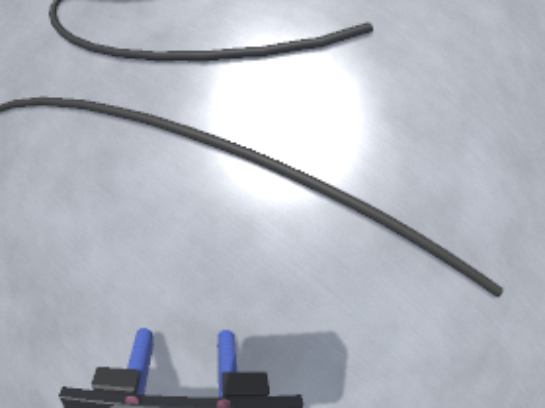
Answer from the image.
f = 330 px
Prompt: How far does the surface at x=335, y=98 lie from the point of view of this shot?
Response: ~16.2 cm

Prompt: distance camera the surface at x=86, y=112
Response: ~17.0 cm

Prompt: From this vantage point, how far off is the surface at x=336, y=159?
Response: ~15.9 cm

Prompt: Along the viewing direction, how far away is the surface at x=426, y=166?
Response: ~15.6 cm

